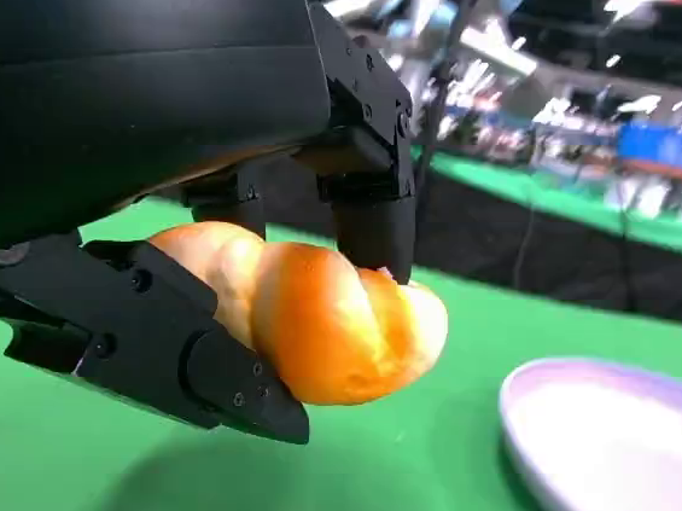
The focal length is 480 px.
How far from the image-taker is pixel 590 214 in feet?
3.08

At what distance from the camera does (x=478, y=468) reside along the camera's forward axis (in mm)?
236

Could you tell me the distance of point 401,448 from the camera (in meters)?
0.24

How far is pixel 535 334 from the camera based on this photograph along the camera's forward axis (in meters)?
0.43

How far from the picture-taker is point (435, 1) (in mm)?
1527

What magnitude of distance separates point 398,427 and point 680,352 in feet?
1.15

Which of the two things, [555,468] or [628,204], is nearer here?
[555,468]

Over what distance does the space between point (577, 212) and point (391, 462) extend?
0.86 meters

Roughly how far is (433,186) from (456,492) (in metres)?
0.82

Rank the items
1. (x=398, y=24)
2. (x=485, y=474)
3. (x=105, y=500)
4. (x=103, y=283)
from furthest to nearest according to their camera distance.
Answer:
(x=398, y=24)
(x=485, y=474)
(x=105, y=500)
(x=103, y=283)

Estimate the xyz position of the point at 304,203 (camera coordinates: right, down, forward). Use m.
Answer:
(-0.082, -0.117, 1.078)

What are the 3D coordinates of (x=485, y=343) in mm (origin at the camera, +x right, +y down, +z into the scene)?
(119, 73, 392)

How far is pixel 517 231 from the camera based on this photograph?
97.1cm

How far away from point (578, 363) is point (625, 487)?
0.301 ft

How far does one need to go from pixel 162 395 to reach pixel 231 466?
13.7 centimetres

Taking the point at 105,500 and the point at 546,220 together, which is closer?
the point at 105,500

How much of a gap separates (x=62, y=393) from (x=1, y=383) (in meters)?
0.03

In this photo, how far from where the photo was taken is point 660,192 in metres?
0.96

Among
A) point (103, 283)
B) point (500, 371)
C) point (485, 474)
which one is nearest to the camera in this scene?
point (103, 283)

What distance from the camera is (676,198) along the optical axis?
98.2 centimetres

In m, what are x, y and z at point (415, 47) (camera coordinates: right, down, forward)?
(0.239, -0.667, 1.527)

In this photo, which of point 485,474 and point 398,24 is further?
point 398,24

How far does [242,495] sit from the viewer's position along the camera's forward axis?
0.19 meters
